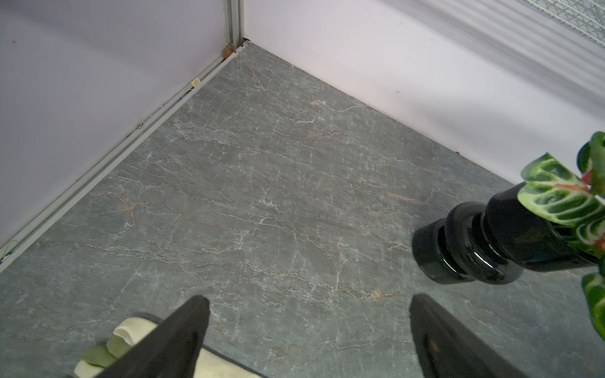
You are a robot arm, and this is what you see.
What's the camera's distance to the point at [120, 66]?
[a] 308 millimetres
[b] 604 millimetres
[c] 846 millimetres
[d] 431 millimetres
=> a
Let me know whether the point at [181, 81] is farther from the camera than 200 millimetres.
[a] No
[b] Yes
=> b
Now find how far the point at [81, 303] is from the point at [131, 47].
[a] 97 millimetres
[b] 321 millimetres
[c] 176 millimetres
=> b
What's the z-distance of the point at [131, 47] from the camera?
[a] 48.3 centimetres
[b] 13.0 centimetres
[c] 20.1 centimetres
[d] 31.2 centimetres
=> d
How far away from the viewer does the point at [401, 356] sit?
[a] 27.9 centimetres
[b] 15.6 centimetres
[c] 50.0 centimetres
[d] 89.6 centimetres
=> a
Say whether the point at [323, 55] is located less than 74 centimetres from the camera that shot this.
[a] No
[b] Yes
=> b
